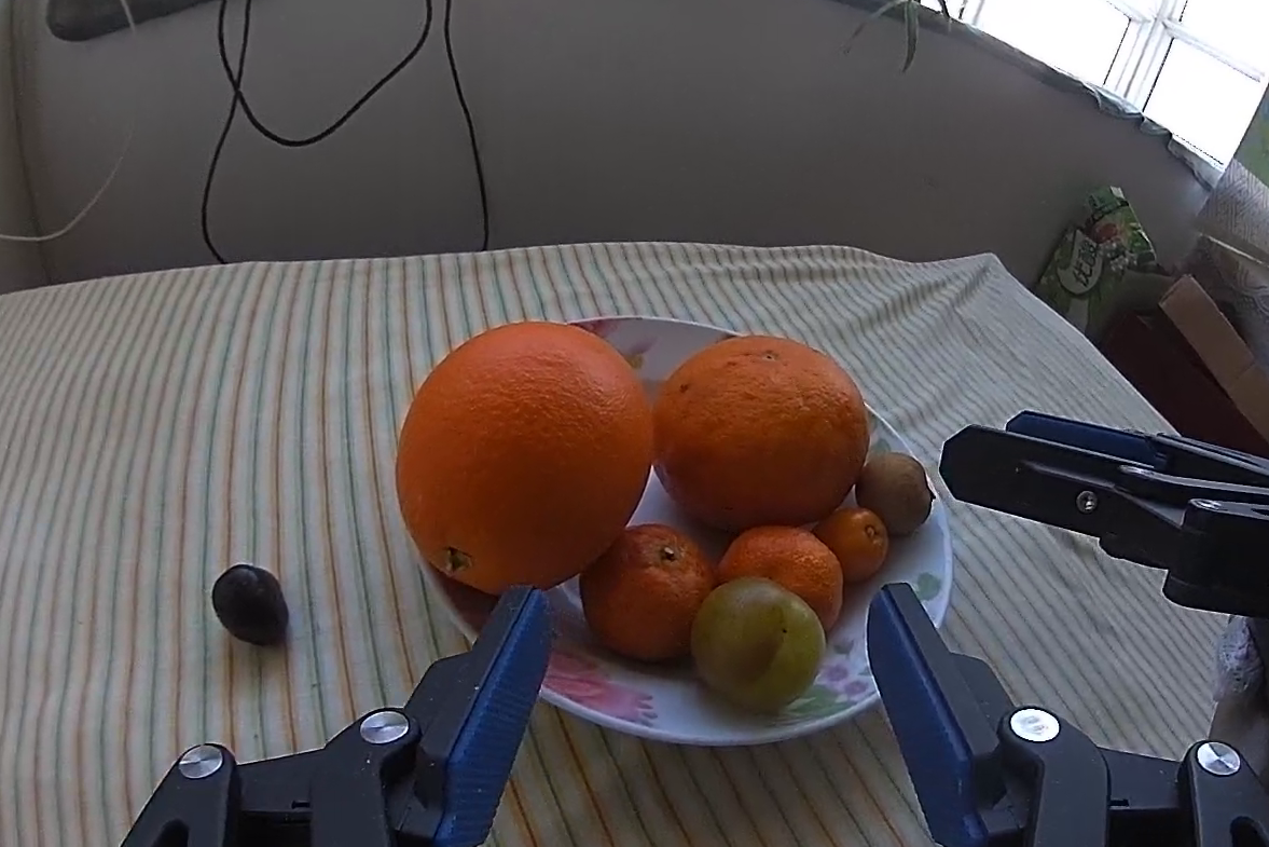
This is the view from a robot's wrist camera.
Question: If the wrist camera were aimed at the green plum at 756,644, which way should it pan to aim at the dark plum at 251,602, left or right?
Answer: left

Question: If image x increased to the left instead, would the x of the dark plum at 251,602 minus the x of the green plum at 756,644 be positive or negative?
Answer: positive

